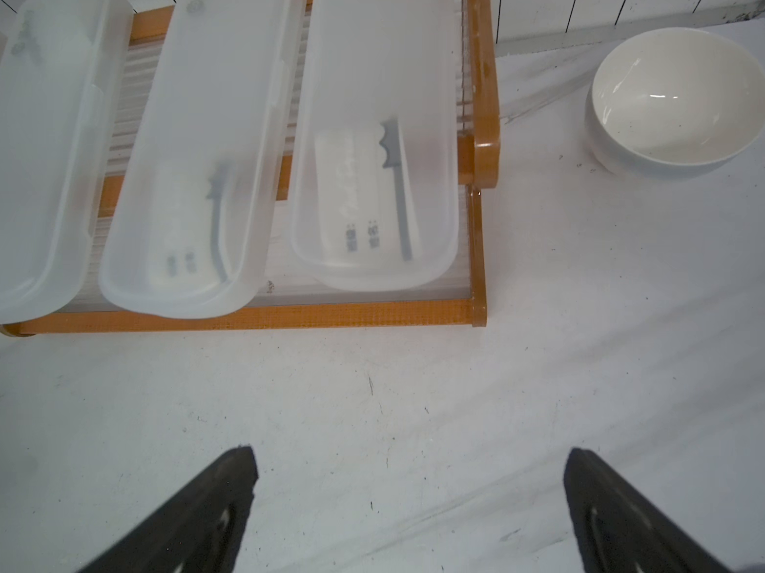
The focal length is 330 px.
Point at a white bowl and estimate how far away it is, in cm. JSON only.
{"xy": [677, 104], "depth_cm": 28.5}
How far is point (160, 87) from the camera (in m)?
0.166
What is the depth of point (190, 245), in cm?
14.2
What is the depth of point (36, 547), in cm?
29.2
